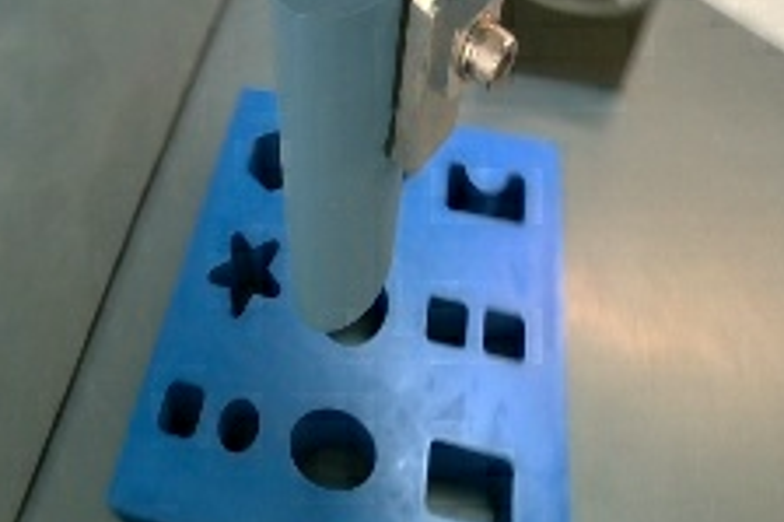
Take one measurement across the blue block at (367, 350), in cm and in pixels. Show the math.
Real span ≈ 22.8 cm
Endpoints: (174, 301), (564, 401)
Apparent span = √((564 - 174)² + (401 - 301)²) = 403 px
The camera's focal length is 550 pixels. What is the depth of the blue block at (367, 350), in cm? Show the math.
Depth = focal length · real span / apparent span = 550 · 22.8 / 403 = 31.1 cm
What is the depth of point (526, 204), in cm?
35.8
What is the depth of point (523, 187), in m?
0.369
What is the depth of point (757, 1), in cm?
6.5
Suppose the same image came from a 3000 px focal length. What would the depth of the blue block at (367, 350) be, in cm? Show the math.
Depth = focal length · real span / apparent span = 3000 · 22.8 / 403 = 169.7 cm
